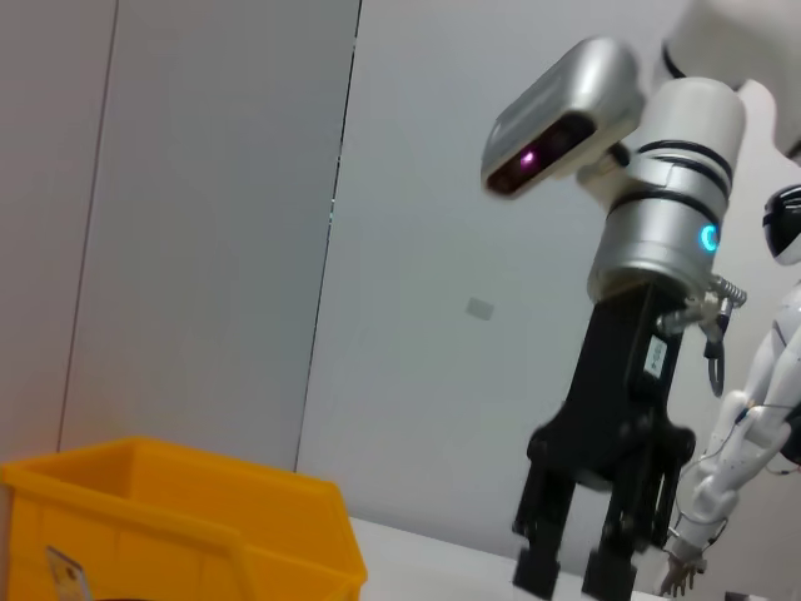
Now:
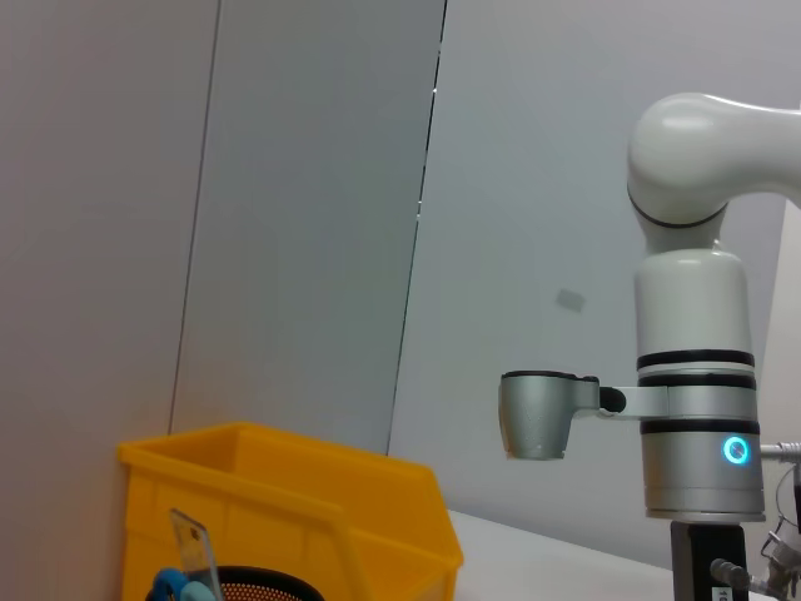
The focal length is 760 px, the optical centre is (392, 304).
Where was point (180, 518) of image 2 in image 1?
[56, 557]
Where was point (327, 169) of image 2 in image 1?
[234, 173]
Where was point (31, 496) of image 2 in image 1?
out of view
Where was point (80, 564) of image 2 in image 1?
out of view
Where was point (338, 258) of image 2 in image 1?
[246, 264]
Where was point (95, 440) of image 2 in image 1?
out of view
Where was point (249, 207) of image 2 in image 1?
[149, 212]
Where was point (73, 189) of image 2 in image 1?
out of view
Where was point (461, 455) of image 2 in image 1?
[371, 462]
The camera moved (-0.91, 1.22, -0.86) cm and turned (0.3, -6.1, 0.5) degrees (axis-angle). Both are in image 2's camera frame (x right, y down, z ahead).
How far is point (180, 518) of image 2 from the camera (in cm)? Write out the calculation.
Same point in image 1: (56, 557)
Lens distortion: small
Corrected for the turn = (56, 557) rotated by (-0.3, 6.1, -0.5) degrees = (150, 554)
Parallax in y = 554 − 518 = 36 px
Pixels from centre = 554 − 304 = 250 px
Depth = (focal length × move down − pixels from centre × move ahead) ÷ parallax = (760 × 1.22 − 250 × (-0.86)) ÷ 36 = (927.2 − (-215)) ÷ 36 = 1142.2 ÷ 36 = 31.7 cm
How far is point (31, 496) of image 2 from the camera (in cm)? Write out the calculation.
Same point in image 1: out of view, so can't triangulate
Depth by eye ≈ 47.9 cm
